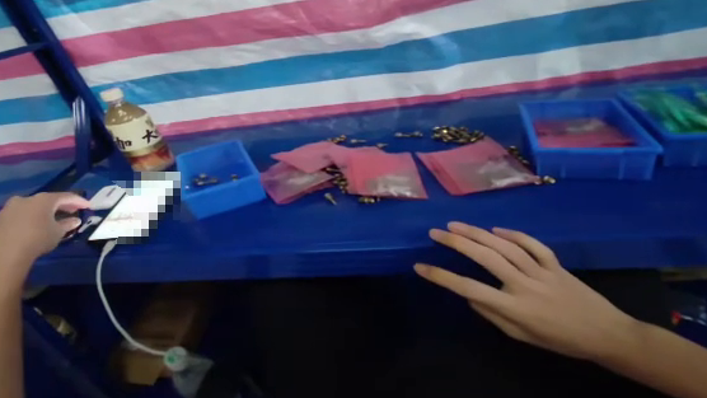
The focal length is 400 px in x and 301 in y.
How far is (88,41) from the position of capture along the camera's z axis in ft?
1.949

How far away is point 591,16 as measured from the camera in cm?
61.2

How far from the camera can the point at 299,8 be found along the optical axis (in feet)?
1.778

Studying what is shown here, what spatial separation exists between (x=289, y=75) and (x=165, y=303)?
28.53 inches

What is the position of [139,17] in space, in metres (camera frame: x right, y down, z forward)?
(-0.365, -0.406, 0.567)

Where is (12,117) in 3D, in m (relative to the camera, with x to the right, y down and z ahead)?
(-0.692, -0.200, 0.679)

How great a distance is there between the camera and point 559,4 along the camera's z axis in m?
0.600

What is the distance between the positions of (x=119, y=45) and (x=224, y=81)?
0.721 ft

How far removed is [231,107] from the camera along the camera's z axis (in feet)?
2.372

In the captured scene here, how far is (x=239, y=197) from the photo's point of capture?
482mm

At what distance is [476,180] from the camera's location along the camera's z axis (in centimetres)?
47.1

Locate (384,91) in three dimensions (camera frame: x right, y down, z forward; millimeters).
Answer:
(57, -245, 688)

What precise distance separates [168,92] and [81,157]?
23.1cm

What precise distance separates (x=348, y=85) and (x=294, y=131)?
15.7 cm

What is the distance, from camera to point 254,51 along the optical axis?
24.16 inches

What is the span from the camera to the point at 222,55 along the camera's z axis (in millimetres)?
629
